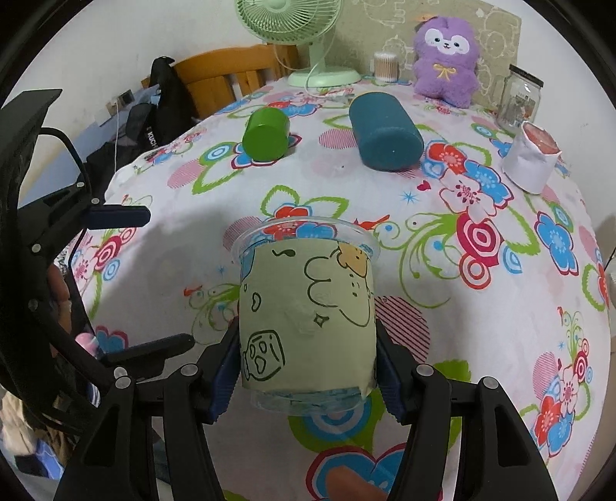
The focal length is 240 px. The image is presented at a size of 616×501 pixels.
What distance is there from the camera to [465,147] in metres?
0.234

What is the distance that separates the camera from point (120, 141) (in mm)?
737

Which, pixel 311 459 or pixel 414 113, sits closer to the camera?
pixel 311 459

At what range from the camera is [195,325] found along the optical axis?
152 millimetres

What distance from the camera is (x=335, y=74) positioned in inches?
15.47

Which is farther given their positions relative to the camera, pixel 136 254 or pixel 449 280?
pixel 136 254

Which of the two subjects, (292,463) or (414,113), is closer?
(292,463)

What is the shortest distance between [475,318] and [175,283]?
22.8 cm

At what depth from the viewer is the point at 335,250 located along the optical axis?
91mm

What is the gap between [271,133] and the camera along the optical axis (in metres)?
0.217

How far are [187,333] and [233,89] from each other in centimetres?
90.1

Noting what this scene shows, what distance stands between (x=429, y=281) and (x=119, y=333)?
252 millimetres

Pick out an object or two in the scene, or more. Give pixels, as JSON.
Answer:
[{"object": "clear plastic cup", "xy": [308, 301]}]

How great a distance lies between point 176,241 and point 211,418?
0.180m

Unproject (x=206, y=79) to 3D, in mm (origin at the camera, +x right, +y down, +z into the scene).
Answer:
(-382, -700, 643)

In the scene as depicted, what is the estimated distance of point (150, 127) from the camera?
0.666m

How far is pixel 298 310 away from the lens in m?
0.079

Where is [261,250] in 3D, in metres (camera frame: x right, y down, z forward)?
(-0.018, -0.005, 0.094)
